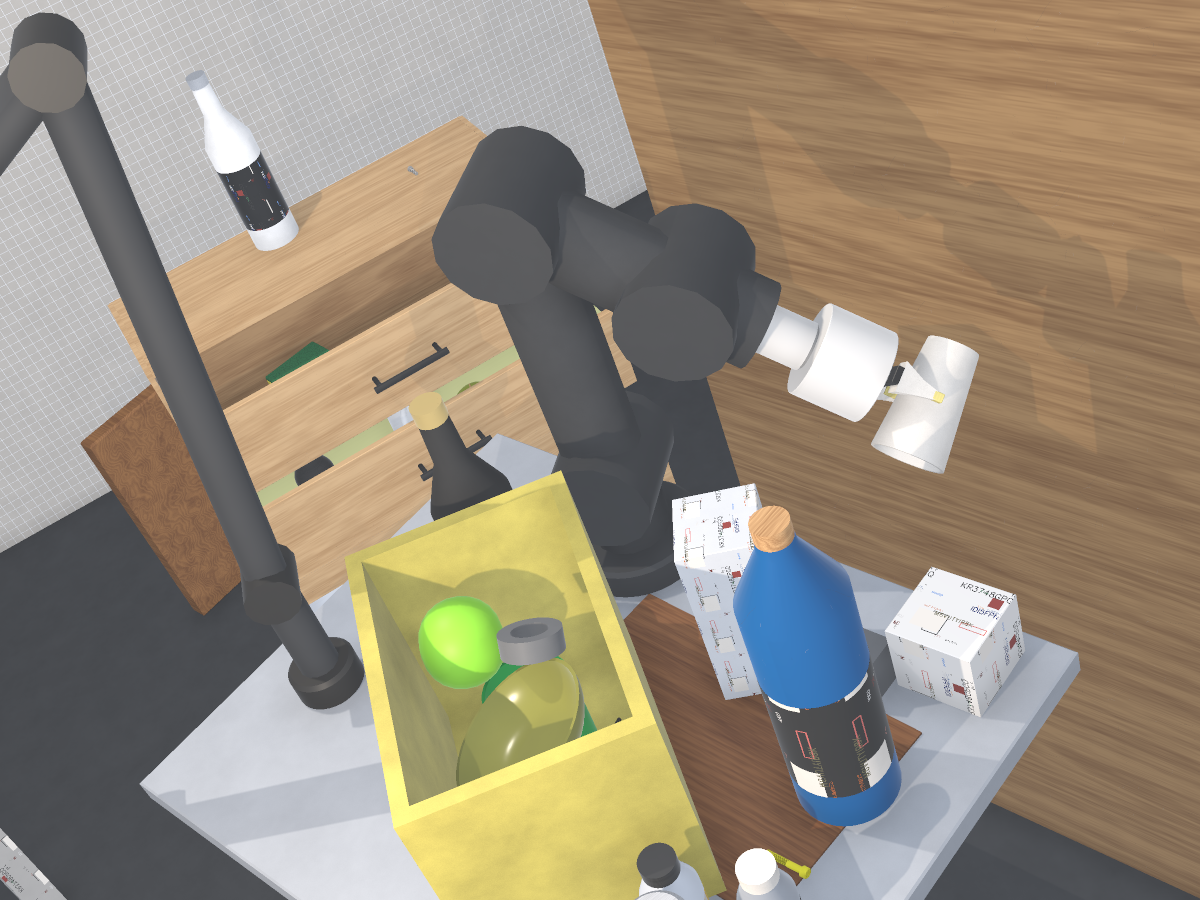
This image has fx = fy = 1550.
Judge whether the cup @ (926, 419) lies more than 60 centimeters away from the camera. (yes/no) Yes.
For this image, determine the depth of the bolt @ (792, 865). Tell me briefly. Depth: 123 centimeters.
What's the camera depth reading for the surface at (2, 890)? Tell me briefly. It's 275 centimeters away.
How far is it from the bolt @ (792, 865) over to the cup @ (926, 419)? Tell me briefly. About 38 centimeters, straight-line.
